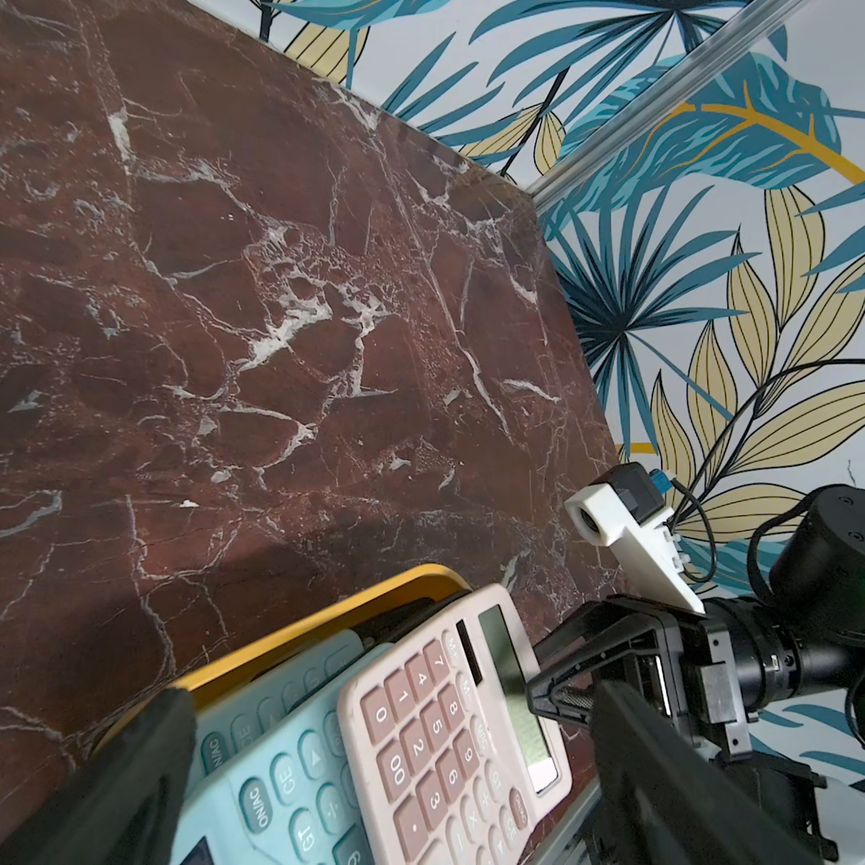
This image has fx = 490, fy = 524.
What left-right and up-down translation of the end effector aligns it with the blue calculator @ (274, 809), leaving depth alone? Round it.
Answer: 5 cm to the left and 12 cm down
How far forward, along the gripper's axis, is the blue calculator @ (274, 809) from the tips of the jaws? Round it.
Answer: 5 cm
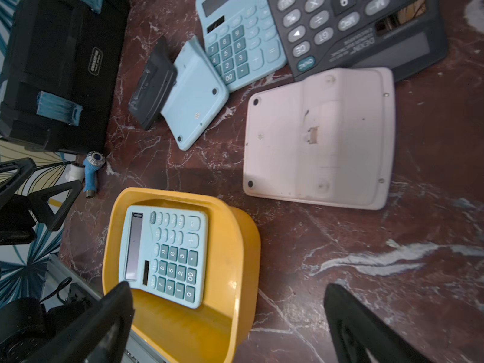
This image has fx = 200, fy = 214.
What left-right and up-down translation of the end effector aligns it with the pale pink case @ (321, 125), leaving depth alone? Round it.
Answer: 8 cm to the right and 5 cm up
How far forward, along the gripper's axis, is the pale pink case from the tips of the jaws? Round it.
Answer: 12 cm
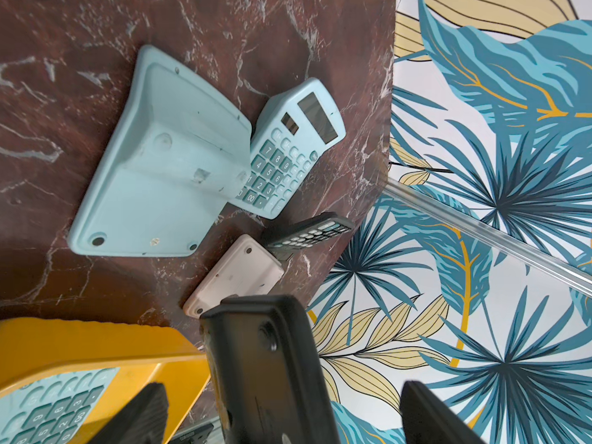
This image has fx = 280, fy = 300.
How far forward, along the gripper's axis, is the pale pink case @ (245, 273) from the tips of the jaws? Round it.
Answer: 25 cm
